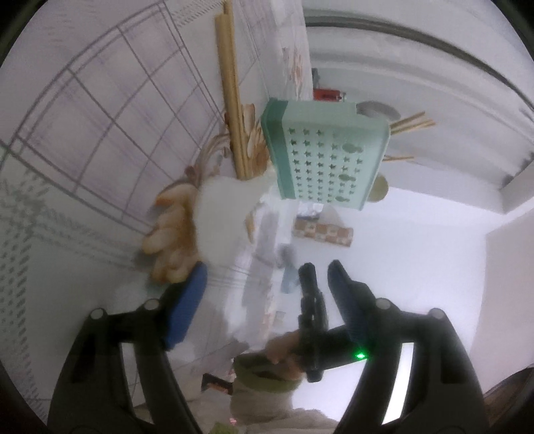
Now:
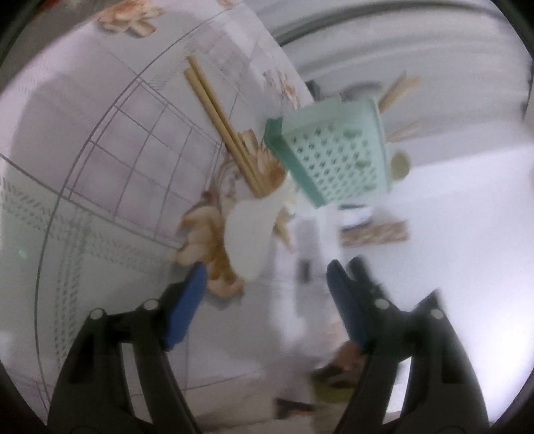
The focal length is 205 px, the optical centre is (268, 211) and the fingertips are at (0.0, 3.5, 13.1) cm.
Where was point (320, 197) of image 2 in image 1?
[292, 191]
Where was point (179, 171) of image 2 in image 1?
[168, 135]
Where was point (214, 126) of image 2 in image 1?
[222, 89]
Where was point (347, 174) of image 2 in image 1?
[327, 180]
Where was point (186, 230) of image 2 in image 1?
[159, 212]
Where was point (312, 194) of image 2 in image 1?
[285, 185]
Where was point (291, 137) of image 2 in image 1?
[289, 127]
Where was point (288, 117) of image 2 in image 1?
[294, 105]
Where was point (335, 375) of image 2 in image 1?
[261, 364]
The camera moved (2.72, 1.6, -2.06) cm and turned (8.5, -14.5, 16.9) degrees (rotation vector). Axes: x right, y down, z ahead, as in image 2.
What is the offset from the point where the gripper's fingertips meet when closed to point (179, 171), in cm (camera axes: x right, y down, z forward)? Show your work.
Same point in image 1: (168, 135)
Lens distortion: too large to triangulate
Estimated depth ≈ 13.1 cm
Right of the camera ≈ -6.2 cm
Down from the camera ≈ -2.8 cm
From the fingertips = (right, down, depth) - fingertips = (-6.2, -2.8, 13.1) - (0.0, 3.5, 13.1) = (-6.2, -6.3, 0.0) cm
Between the fingers? no
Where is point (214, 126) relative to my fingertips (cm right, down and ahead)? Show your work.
Same point in image 1: (222, 89)
Lens distortion: too large to triangulate
Estimated depth ≈ 17.0 cm
Right of the camera ≈ -4.9 cm
Down from the camera ≈ -7.8 cm
From the fingertips = (right, down, depth) - fingertips = (-4.9, -7.8, 17.0) - (0.0, 3.5, 13.1) = (-4.9, -11.3, 3.9) cm
Between the fingers? no
